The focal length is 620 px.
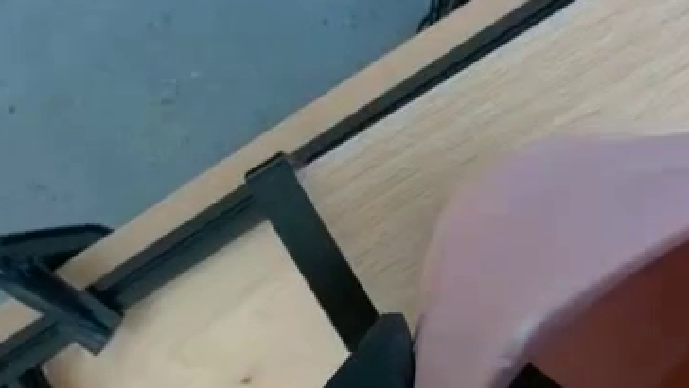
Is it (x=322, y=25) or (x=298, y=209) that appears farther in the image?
(x=322, y=25)

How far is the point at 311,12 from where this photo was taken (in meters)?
1.083

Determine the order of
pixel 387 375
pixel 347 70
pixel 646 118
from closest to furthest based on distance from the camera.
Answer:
1. pixel 387 375
2. pixel 646 118
3. pixel 347 70

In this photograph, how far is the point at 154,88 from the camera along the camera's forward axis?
1.109 m

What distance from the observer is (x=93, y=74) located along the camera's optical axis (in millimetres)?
1120

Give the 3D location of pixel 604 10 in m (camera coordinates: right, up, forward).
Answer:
(0.072, 0.051, 0.170)

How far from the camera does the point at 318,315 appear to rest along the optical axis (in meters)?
0.324

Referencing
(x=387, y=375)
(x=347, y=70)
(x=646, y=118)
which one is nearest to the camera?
(x=387, y=375)

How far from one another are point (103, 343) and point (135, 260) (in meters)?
0.044

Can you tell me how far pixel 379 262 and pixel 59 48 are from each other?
1.121m

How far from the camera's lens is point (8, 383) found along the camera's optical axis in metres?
0.321

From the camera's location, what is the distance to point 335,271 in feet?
0.570

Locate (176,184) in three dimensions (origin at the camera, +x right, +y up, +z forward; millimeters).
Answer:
(-297, 16, 1100)

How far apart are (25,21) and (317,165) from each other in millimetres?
1151

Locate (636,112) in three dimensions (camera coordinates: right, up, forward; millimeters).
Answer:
(81, 23, 169)

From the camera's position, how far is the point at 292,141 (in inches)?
12.26

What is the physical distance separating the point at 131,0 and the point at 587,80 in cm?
108.7

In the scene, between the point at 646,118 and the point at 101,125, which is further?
the point at 101,125

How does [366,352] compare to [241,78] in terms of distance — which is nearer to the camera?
[366,352]

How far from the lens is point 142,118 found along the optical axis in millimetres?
1111

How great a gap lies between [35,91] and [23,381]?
94.1cm

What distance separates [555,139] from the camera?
0.535ft

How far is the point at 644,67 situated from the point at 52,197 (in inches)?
44.92
